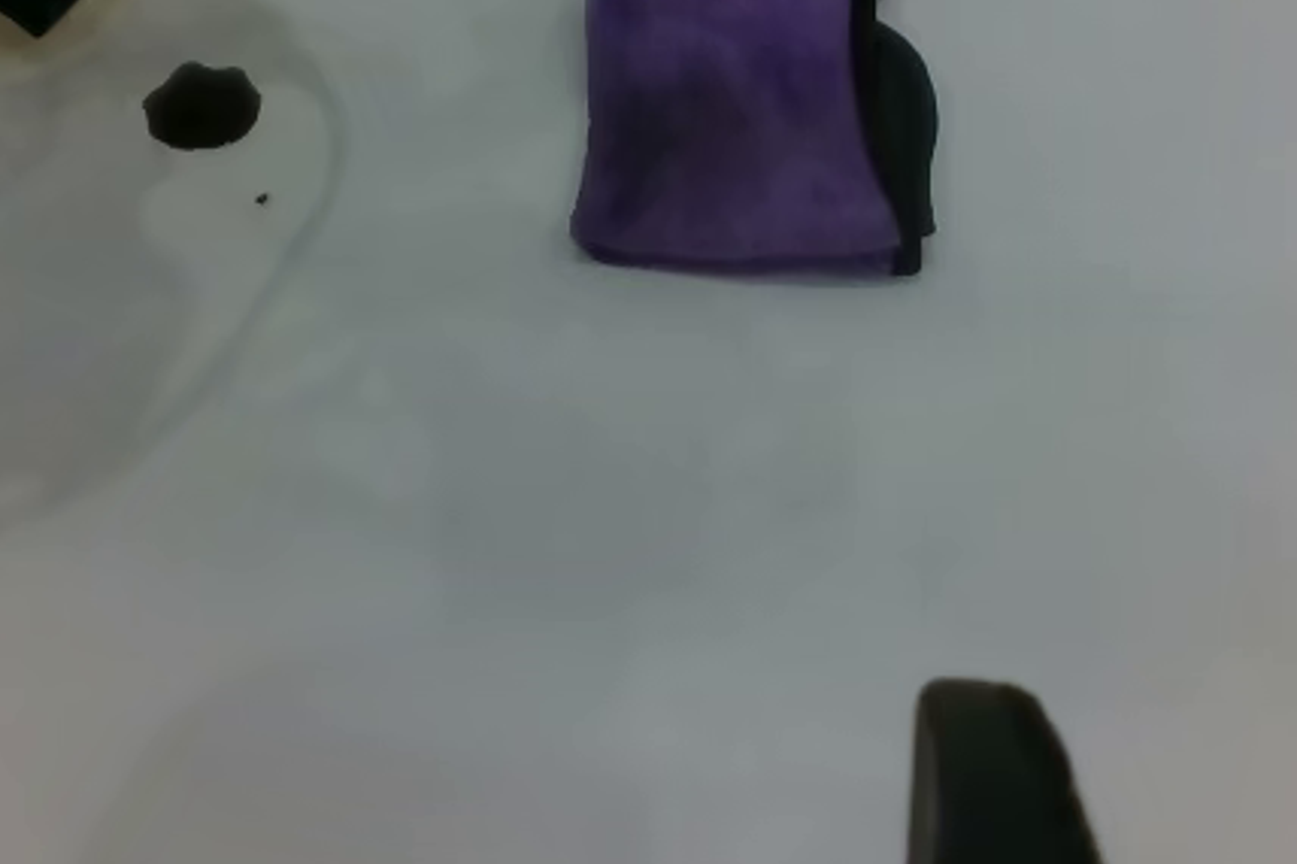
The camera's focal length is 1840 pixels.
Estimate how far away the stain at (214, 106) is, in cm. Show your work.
True size ≈ 3.8 cm
Opposite edges: (143, 106), (259, 106)
Size in the image = 259 - 143 = 116 px
Distance from the camera = focal length * true size / size in the image = 1840 * 3.8 / 116 = 60.3 cm
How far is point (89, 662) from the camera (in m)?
0.514
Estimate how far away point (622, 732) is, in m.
0.490
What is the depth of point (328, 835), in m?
0.483
